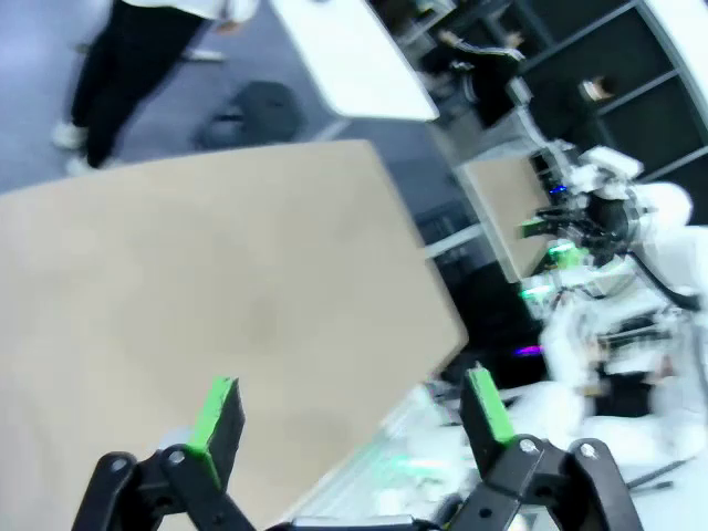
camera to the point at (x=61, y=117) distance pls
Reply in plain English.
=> 127.0 centimetres.
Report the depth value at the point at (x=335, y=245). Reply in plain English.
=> Around 81.6 centimetres.
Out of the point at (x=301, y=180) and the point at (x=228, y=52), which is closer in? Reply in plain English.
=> The point at (x=301, y=180) is in front.
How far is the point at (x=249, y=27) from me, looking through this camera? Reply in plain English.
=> Depth: 232.9 centimetres.
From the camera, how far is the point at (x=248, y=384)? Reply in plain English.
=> The point at (x=248, y=384) sits about 57.6 centimetres away.
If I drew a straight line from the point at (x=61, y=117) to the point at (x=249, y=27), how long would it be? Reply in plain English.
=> About 156.5 centimetres.
